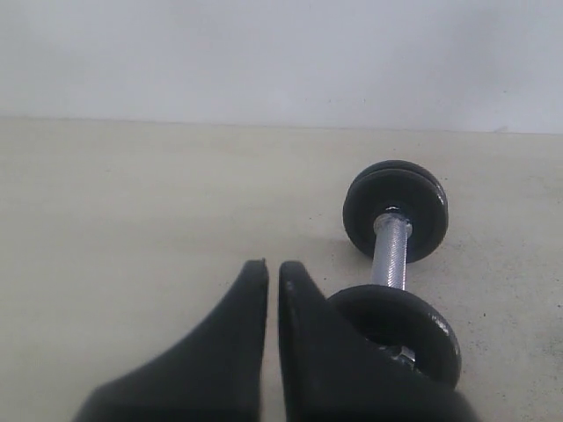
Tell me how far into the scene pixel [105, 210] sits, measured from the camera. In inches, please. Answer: It's about 18.4 in away.
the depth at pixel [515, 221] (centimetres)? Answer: 47.3 cm.
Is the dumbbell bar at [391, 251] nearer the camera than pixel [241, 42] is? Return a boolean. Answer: true
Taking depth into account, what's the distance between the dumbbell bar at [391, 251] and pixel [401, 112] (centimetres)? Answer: About 38.2 cm.
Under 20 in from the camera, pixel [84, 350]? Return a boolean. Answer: true
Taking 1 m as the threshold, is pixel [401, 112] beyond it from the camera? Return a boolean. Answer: false
